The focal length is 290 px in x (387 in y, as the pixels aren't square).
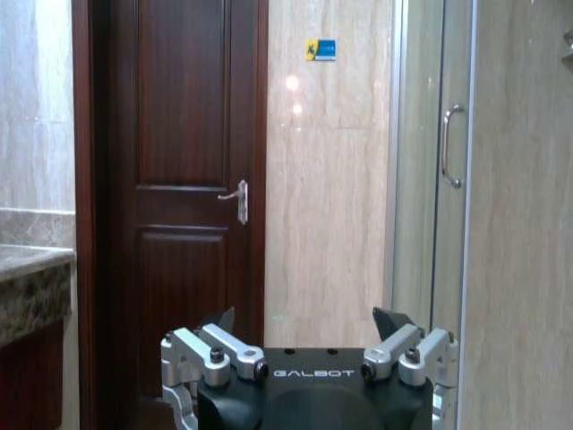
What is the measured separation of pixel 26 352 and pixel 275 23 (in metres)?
1.384

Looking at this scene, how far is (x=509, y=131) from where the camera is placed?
3.962 ft

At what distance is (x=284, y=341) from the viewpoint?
1.257m

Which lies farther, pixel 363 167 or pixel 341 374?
pixel 363 167

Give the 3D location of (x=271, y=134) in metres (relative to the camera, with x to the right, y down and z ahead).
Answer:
(-0.067, -0.264, 1.235)

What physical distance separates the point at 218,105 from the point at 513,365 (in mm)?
1566

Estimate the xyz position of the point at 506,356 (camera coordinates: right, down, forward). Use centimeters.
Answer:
(95.0, 45.5, 124.2)

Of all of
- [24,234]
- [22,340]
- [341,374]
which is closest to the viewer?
[341,374]

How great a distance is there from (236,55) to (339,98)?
494 mm

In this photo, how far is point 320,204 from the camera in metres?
1.237

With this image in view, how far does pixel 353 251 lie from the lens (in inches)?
48.82

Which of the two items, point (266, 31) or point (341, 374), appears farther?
point (266, 31)

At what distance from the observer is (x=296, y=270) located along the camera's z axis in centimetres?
124.8

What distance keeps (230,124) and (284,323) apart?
71.6 centimetres

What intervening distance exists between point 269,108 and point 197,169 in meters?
0.402

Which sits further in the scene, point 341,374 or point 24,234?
point 24,234

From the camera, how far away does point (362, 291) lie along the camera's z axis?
4.081 feet

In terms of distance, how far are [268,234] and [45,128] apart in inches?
40.55

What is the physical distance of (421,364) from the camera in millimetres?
124

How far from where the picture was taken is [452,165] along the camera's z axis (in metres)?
0.774

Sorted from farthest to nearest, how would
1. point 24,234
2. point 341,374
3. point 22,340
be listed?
1. point 24,234
2. point 22,340
3. point 341,374

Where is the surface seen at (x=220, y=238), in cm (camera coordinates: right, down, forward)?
(-31.1, 7.4, 135.5)

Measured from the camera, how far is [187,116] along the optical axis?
1.342 m
